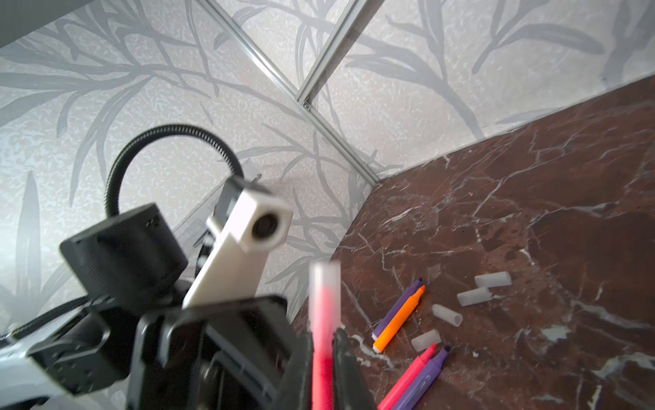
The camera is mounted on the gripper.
[INFO] the spot at <60, 150> depth estimate: 55.9 cm
[INFO] lens-to-spot at <100, 182> distance: 58.3 cm
[INFO] the spot at <206, 101> z-depth: 70.8 cm
[INFO] the spot at <190, 14> depth: 72.2 cm
